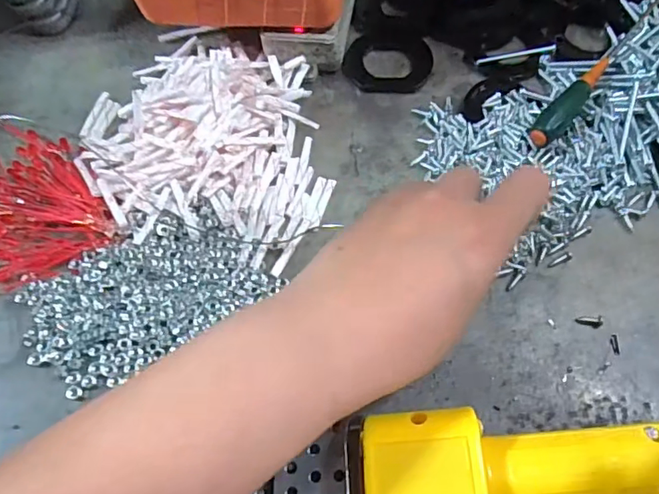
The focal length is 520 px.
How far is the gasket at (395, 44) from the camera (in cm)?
35.7
